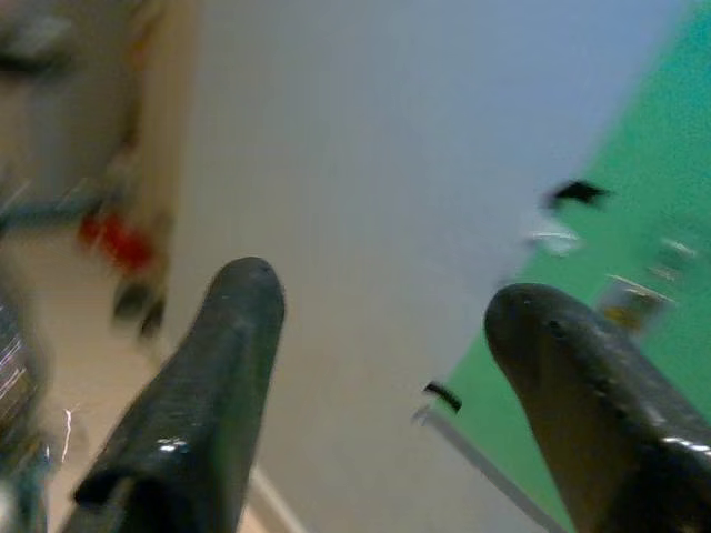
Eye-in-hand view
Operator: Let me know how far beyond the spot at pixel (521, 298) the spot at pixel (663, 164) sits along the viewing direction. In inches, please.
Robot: 10.8 inches
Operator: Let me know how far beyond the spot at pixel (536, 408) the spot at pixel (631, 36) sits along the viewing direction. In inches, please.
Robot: 11.2 inches
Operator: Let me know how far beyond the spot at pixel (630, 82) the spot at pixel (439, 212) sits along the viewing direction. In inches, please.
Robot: 5.9 inches
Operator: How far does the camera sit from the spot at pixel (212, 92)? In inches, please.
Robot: 32.8 inches
